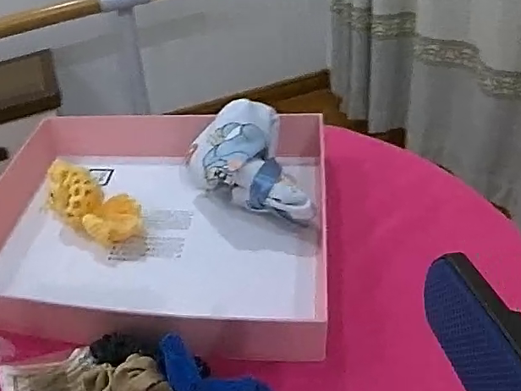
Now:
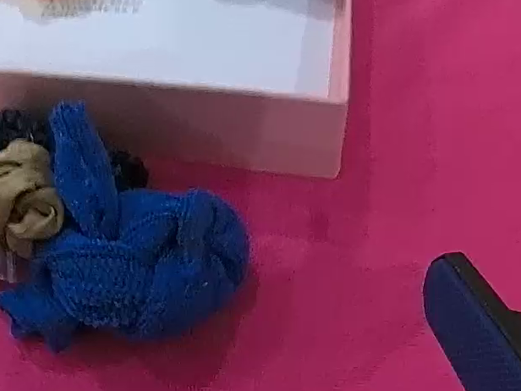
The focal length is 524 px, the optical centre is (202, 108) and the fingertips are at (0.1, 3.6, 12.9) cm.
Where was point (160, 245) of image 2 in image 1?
out of view
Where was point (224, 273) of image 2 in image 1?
out of view
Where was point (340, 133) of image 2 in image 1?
[324, 336]
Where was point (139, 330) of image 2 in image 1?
out of view
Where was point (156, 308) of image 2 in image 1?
out of view
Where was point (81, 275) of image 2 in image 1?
out of view
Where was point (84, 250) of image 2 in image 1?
out of view
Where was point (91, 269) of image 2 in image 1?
out of view
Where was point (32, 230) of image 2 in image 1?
out of view
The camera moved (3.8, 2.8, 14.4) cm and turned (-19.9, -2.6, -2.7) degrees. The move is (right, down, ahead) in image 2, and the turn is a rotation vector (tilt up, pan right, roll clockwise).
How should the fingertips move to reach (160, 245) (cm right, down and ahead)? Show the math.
Same point in image 1: out of view, so can't triangulate
Depth ≈ 16.5 cm
Right of the camera = (x − centre x) × depth ÷ focal length = (160 − 202) × 16.5 ÷ 524 = -1.3 cm
Down from the camera = (y − centre y) × depth ÷ focal length = (245 − 108) × 16.5 ÷ 524 = 4.3 cm
Offset = (right, down, depth) − fingertips = (-1.3, 4.3, 16.5) − (0.1, 3.6, 12.9) = (-1.4, 0.7, 3.6) cm
Is that point where the fingertips would close? no
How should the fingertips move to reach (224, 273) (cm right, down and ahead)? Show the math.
Same point in image 1: out of view, so can't triangulate
Depth ≈ 17.3 cm
Right of the camera ≈ 0.8 cm
Down from the camera ≈ 5.7 cm
Offset = (right, down, depth) − fingertips = (0.8, 5.7, 17.3) − (0.1, 3.6, 12.9) = (0.7, 2.1, 4.4) cm
Is that point where the fingertips would close? no
